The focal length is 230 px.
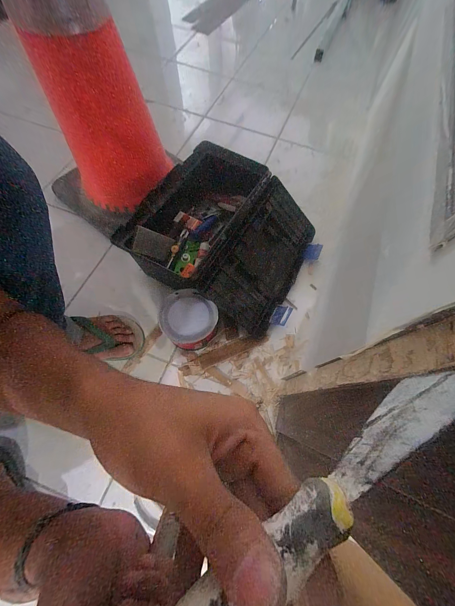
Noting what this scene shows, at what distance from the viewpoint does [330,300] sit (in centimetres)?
62.3

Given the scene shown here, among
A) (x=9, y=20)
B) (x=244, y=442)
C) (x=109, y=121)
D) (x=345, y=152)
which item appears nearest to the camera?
(x=244, y=442)

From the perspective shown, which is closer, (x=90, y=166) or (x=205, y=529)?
(x=205, y=529)

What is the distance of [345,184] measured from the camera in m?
0.80

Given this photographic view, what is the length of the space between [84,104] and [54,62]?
98 mm

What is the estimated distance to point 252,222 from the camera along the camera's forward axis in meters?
0.58

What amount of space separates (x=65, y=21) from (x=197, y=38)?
1086 mm

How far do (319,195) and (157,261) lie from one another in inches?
23.86

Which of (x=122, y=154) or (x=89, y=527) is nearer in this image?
(x=89, y=527)

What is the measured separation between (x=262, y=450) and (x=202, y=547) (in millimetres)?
45

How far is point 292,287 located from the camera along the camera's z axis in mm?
632

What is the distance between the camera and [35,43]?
485 mm

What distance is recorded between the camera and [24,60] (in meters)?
0.54

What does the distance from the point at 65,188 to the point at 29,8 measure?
0.36 m

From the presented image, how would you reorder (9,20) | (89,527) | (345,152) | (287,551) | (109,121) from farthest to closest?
(345,152), (109,121), (9,20), (89,527), (287,551)

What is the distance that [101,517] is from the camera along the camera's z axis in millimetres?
193

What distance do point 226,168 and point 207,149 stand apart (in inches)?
2.52

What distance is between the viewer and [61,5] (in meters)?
0.41

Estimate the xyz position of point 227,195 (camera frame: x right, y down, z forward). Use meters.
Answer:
(0.006, -0.312, 0.693)

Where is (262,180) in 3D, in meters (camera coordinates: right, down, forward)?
(0.095, -0.311, 0.603)

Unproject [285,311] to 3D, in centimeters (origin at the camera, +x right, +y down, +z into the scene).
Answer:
(14.8, 2.2, 56.9)

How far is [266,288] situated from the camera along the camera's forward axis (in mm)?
583
